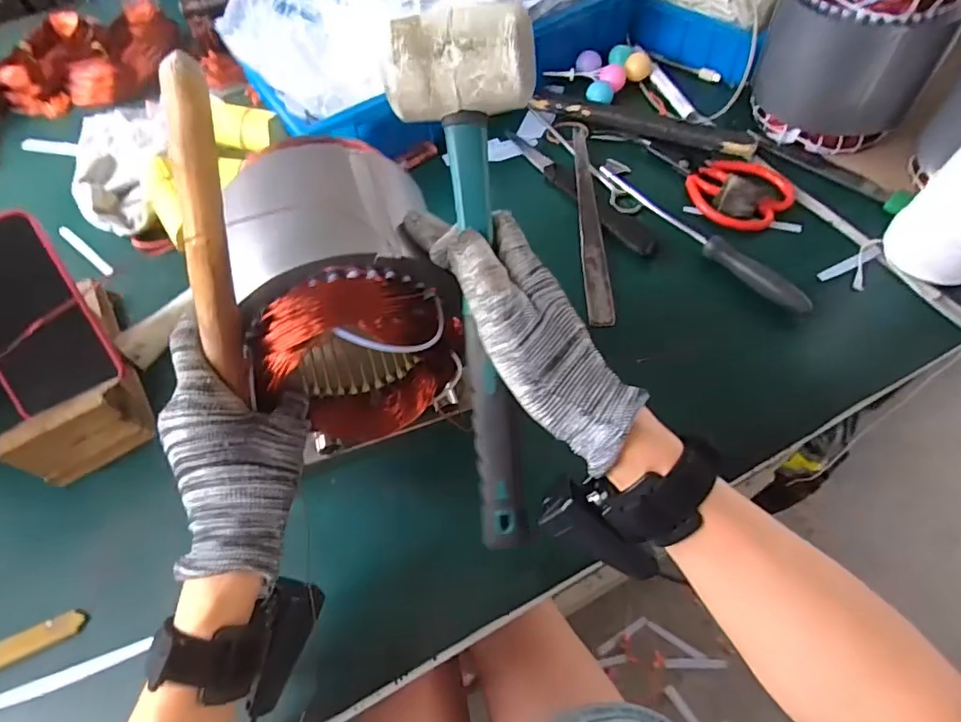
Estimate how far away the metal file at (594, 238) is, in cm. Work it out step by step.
Edges: (580, 123), (602, 328)
Actual span parallel to the image plane: about 20.8 cm
Apparent span = sqrt((602 - 580)^2 + (328 - 123)^2) = 206 px
Focal length: about 530 px
Distance = focal length * actual span / apparent span = 530 * 20.8 / 206 = 53.5 cm
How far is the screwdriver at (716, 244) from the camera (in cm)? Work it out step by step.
Edges: (597, 170), (809, 311)
Actual span parallel to the image plane: about 24.2 cm
Apparent span = sqrt((809 - 597)^2 + (311 - 170)^2) = 255 px
Distance = focal length * actual span / apparent span = 530 * 24.2 / 255 = 50.3 cm
